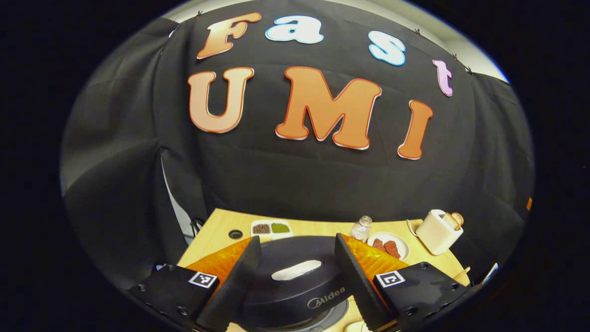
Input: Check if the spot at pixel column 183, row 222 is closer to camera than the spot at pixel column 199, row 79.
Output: No.
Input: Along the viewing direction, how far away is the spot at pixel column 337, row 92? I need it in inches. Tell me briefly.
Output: 19.7 in from the camera.
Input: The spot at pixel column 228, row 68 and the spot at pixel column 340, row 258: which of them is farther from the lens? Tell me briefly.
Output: The spot at pixel column 228, row 68, it's more distant.
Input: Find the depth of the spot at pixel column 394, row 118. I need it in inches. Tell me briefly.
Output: It's roughly 20.7 in from the lens.
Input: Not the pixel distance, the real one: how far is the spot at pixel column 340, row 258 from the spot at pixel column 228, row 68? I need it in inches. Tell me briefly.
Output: Just about 27.9 in.
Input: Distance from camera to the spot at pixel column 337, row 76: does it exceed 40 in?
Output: No.
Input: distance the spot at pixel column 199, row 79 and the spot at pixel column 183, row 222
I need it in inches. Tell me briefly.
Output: Roughly 39.9 in in a straight line.
